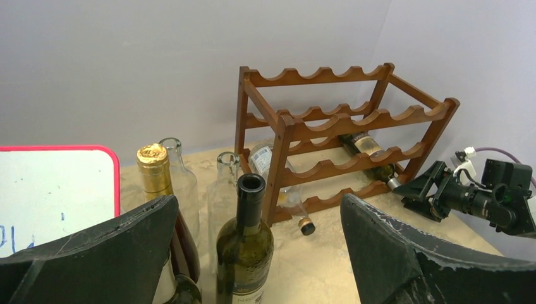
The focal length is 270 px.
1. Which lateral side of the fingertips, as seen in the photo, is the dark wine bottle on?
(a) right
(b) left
(b)
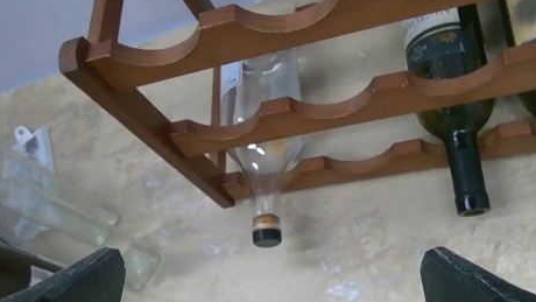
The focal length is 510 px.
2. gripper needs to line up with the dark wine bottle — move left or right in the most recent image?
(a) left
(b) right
(b)
